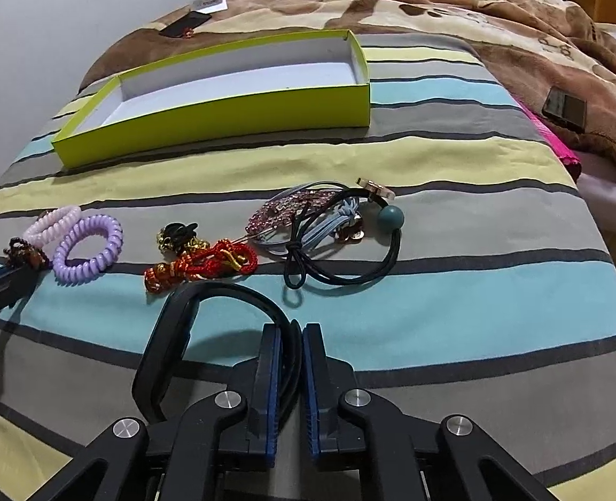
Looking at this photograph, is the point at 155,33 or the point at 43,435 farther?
the point at 155,33

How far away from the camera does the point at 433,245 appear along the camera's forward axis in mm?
150

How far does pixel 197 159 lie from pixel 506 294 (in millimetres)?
203

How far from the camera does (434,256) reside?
14.6 cm

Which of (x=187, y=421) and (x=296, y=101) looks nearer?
(x=187, y=421)

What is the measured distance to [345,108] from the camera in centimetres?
20.6

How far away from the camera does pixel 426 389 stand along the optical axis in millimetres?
109

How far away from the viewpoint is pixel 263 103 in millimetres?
203

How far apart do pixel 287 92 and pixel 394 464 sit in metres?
0.21

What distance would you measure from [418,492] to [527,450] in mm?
84

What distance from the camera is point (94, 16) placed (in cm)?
101.5

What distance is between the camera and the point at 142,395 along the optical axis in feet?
0.30

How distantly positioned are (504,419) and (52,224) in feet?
0.97

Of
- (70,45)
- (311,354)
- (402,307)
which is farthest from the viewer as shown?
(70,45)

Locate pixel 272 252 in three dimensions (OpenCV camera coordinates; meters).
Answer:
(-0.017, 0.001, 0.157)

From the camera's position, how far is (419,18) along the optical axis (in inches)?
23.36

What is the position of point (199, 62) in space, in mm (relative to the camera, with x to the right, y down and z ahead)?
(-117, -208, 306)

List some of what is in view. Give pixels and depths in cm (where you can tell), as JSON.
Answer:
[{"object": "teal bead", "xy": [389, 217], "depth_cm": 15.1}, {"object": "black band bracelet", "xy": [184, 316]}, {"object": "brown blanket", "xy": [558, 43]}]
